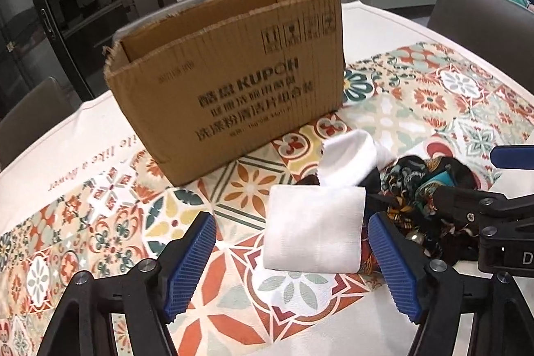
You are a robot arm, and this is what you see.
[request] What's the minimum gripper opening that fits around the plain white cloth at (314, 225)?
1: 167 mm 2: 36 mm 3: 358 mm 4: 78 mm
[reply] 4
